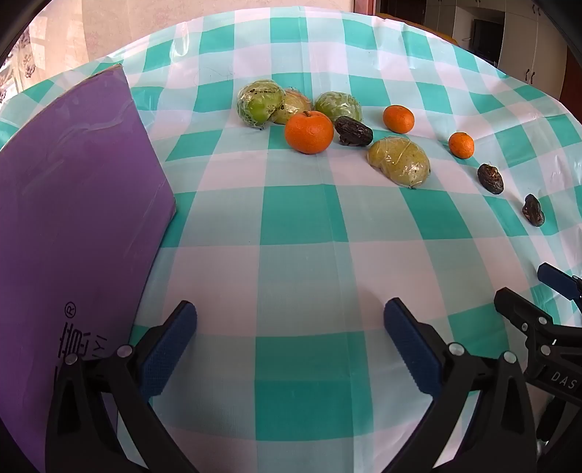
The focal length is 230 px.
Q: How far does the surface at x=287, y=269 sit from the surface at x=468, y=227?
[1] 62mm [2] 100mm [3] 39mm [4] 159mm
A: 4
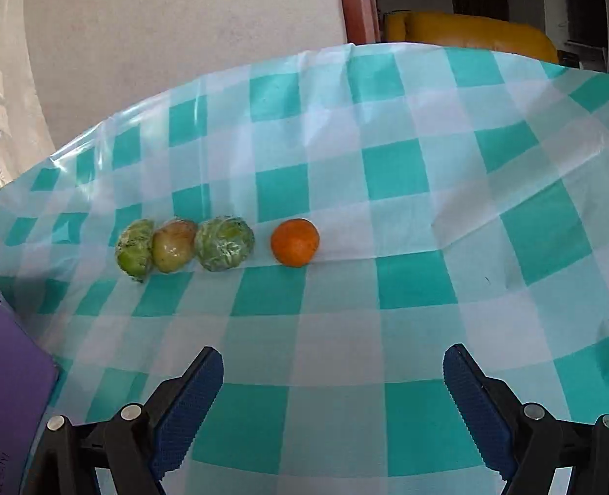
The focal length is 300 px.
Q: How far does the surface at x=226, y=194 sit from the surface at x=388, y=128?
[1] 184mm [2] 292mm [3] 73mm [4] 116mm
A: 1
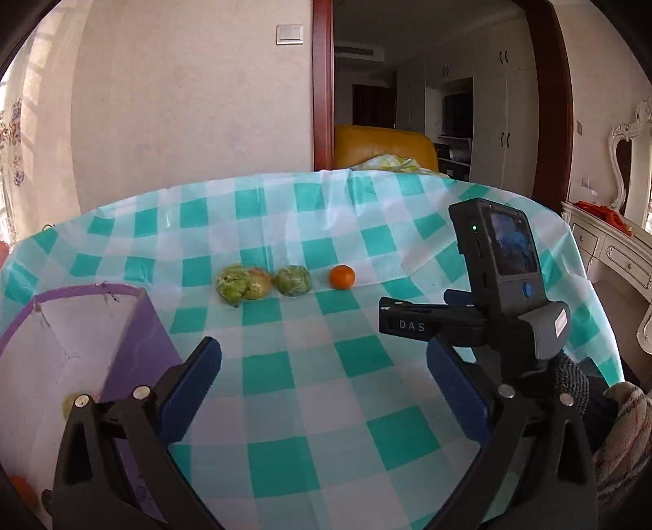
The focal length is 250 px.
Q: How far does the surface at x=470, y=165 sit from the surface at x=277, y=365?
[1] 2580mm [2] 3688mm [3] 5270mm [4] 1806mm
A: 1
